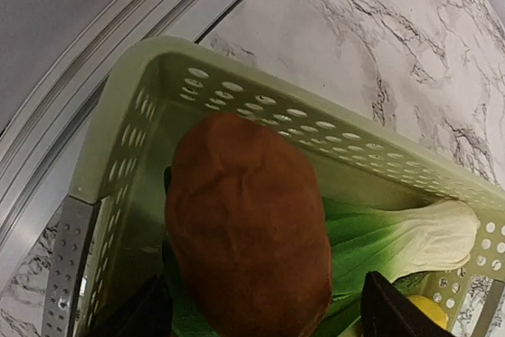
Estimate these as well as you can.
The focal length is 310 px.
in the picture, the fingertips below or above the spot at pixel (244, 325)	above
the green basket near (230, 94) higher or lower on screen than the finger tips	higher
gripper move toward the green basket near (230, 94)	16 mm left, 46 mm up, 67 mm forward
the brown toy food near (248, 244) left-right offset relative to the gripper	6 mm left
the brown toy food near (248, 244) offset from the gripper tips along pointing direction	7 mm
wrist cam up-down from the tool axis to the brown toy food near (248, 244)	16 mm up
